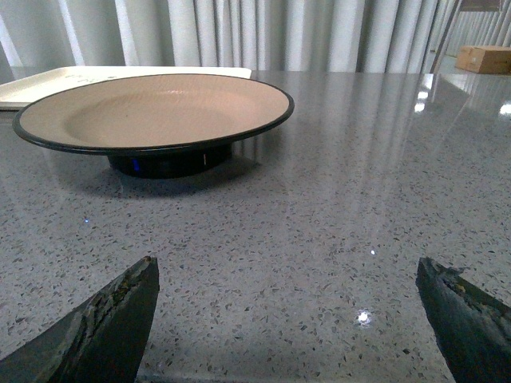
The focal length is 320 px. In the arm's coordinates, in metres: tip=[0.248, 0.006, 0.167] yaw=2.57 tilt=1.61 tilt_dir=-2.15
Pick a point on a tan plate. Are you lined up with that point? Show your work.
Tan plate: at (162, 113)
Spot straight below the gripper: (279, 367)
Gap right in the image: about -0.108 m
Gap up in the image: about 0.262 m
Image right, in the arm's axes = (cos(yaw), sin(yaw)) = (cos(2.57), sin(2.57)) = (-0.841, 0.541)
Image up, in the arm's axes = (-sin(yaw), cos(yaw)) = (-0.541, -0.841)
Move = gap right * image right + gap up * image up = -0.108 * (-0.841, 0.541) + 0.262 * (-0.541, -0.841) = (-0.051, -0.279) m
Goal = tip + move = (0.248, 0.006) + (-0.051, -0.279) = (0.197, -0.273) m
Distance to move = sqrt((-0.051)^2 + (-0.279)^2) = 0.284 m
Lined up (within 0.02 m)? 0.284 >= 0.02, so no
